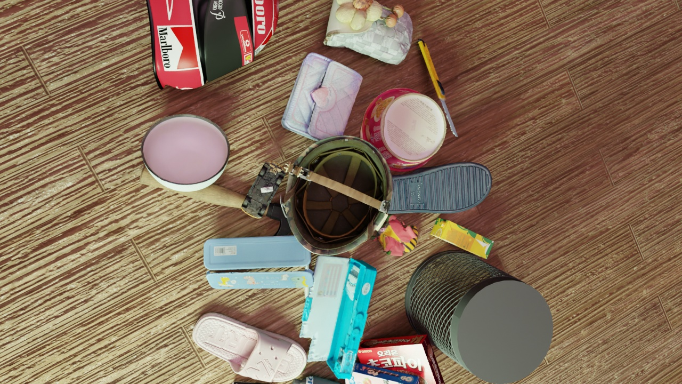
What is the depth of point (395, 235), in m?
1.009
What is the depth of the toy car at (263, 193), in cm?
93.7
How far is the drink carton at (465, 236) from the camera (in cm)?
105.1
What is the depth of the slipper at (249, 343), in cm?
97.2
